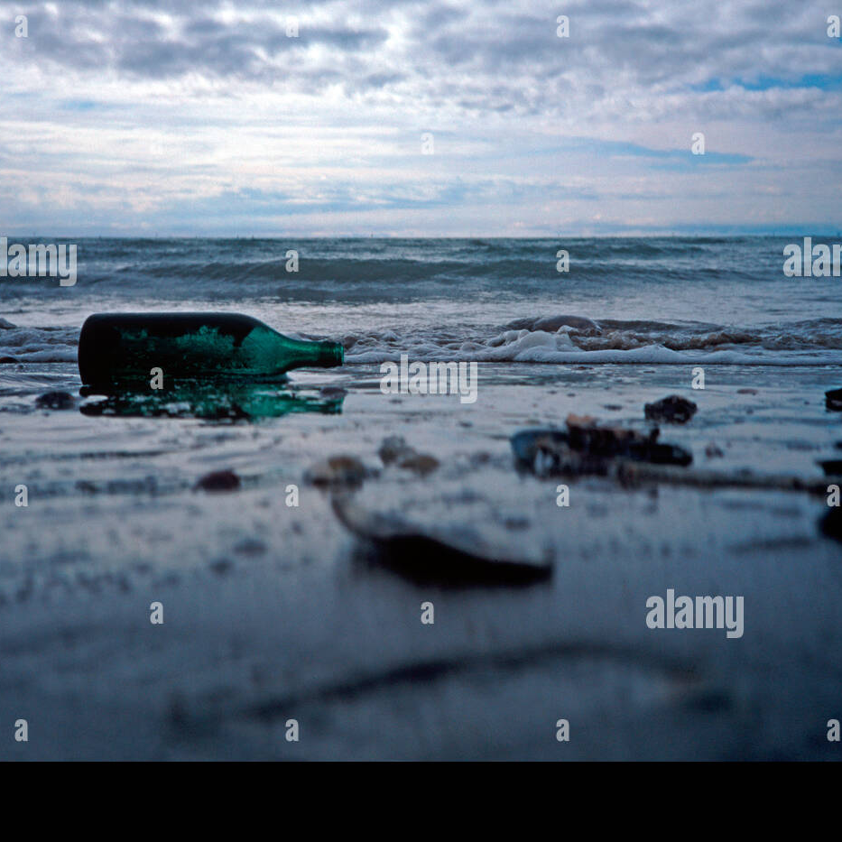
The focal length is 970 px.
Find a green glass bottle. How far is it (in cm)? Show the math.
Position in the image: (190, 348)
Endpoints: (78, 346), (341, 351)
Size in the image = sqrt((341 - 78)**2 + (351 - 346)**2) = 263 px
Actual size ~ 29.5 cm
Depth = focal length * actual size / size in the image = 970 * 29.5 / 263 = 108.8 cm
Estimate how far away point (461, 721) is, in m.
0.469
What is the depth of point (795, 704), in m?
0.481
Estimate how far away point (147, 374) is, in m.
1.079
